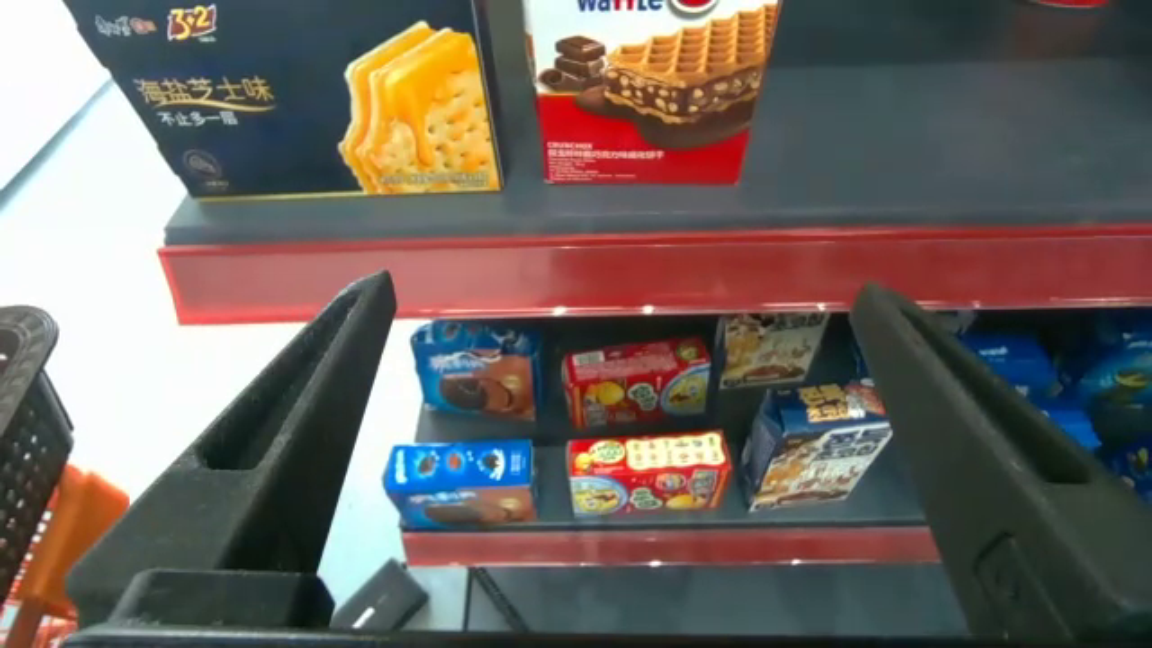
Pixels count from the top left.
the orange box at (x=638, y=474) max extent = 14 cm
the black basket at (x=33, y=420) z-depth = 31 cm
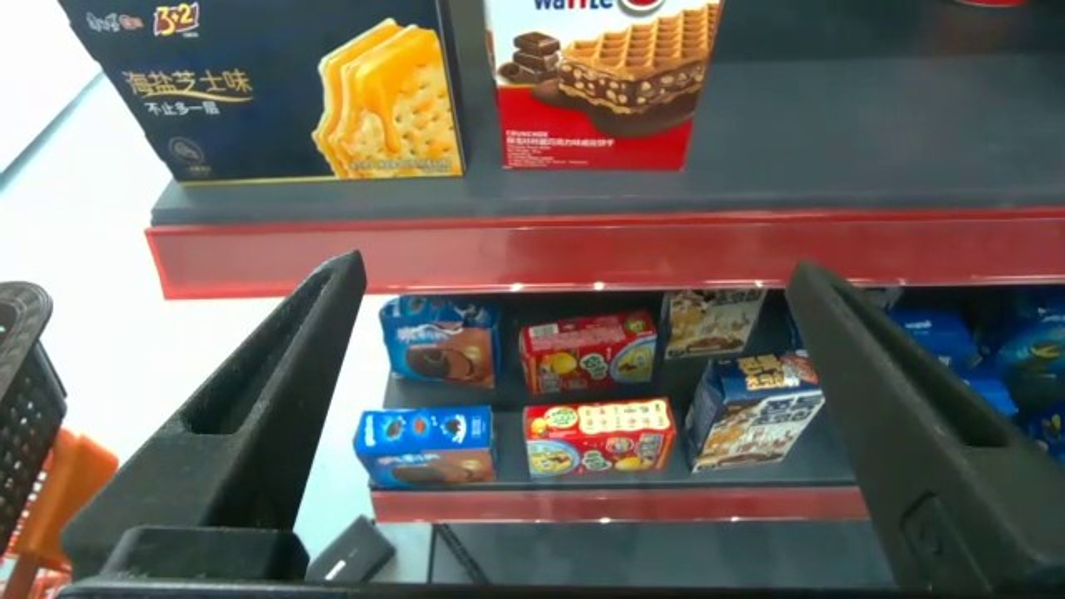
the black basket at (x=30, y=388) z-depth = 31 cm
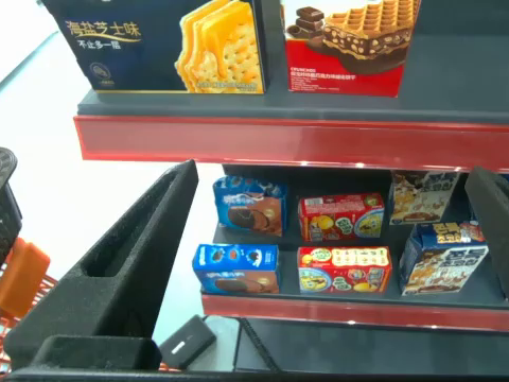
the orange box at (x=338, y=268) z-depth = 53 cm
